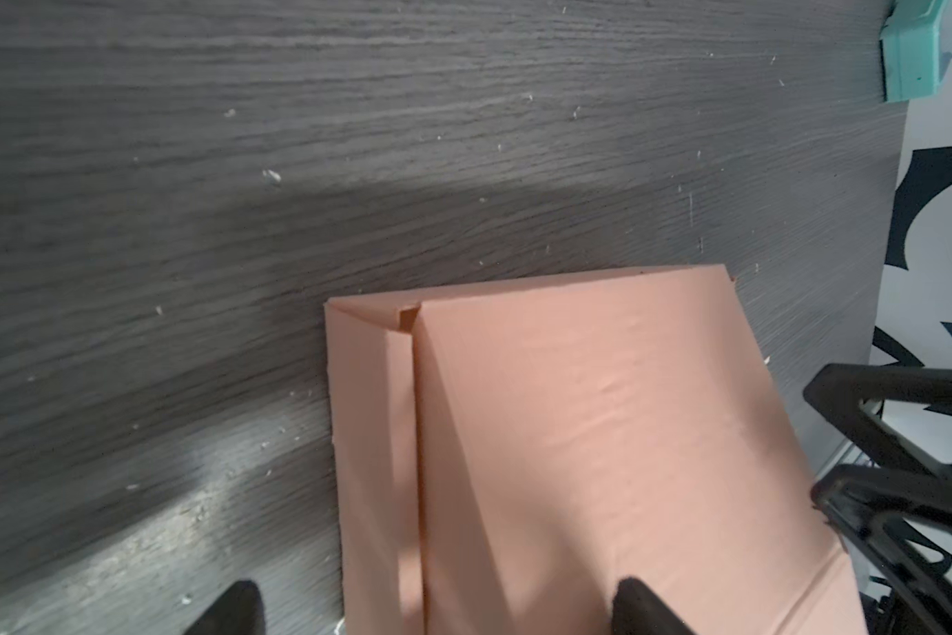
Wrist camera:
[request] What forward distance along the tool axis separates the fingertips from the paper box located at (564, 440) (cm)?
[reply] 2.4 centimeters
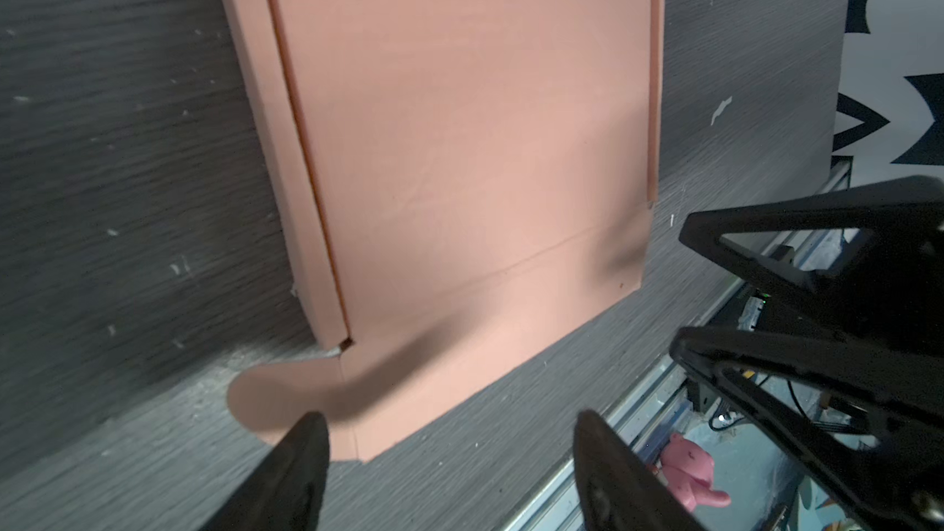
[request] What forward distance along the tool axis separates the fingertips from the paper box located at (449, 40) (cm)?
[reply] 4.8 centimeters
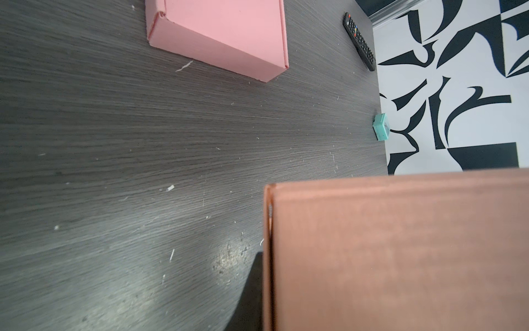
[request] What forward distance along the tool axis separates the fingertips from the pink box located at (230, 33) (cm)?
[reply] 15.7 centimeters
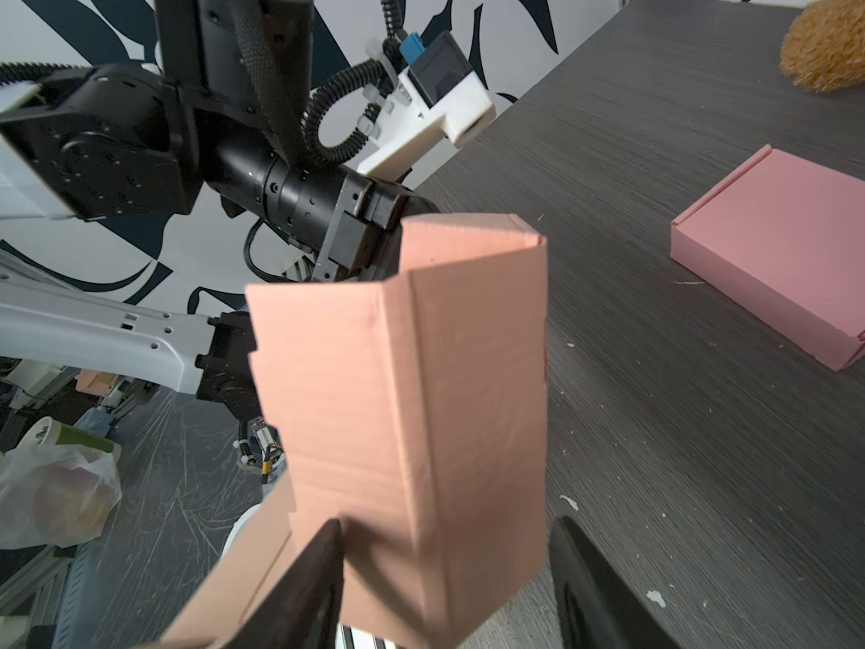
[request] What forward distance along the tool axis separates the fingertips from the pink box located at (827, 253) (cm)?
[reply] 18.6 centimeters
